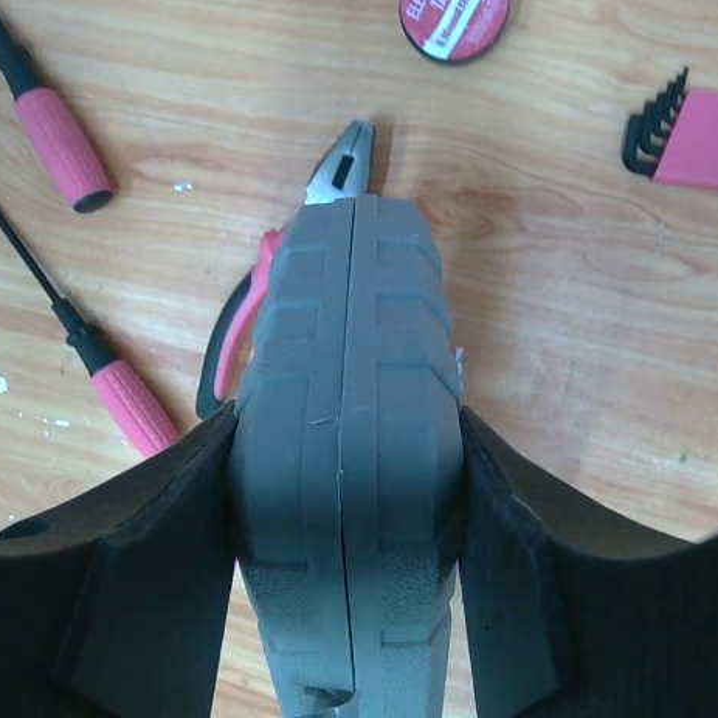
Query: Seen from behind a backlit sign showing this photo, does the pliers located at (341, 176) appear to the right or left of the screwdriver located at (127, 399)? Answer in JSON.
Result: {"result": "left"}
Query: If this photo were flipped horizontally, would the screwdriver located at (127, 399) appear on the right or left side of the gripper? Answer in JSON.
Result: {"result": "right"}
